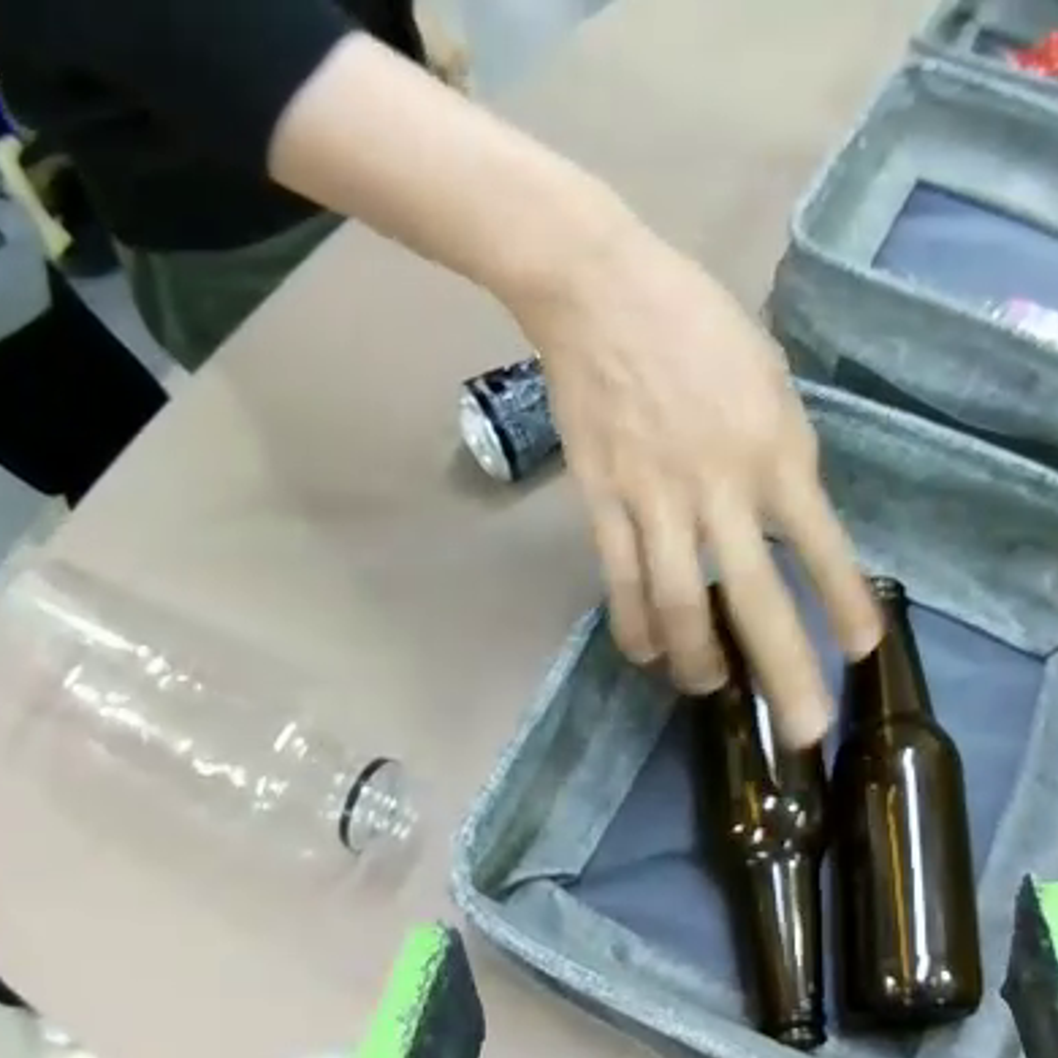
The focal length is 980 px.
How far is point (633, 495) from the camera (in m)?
0.336
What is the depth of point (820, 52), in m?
0.739
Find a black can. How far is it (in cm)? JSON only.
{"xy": [508, 424], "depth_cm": 48.1}
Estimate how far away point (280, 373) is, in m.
0.585
